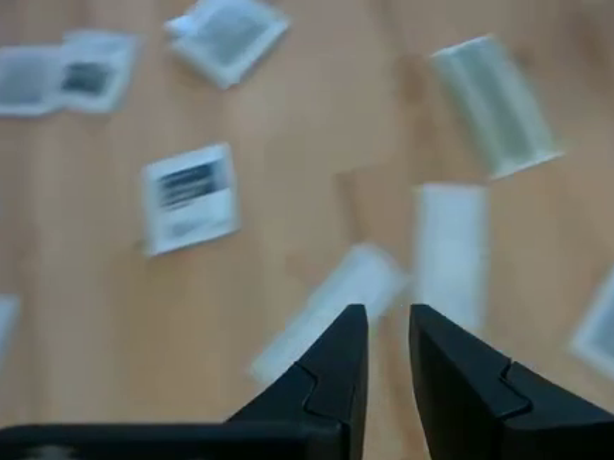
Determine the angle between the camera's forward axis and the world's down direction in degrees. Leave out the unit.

20

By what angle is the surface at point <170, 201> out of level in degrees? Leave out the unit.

1

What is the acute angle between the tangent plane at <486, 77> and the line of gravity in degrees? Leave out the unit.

90

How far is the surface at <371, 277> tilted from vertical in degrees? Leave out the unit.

90

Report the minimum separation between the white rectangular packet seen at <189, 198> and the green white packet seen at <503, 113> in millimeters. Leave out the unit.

130

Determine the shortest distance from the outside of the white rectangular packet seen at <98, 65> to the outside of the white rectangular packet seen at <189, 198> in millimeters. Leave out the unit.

51

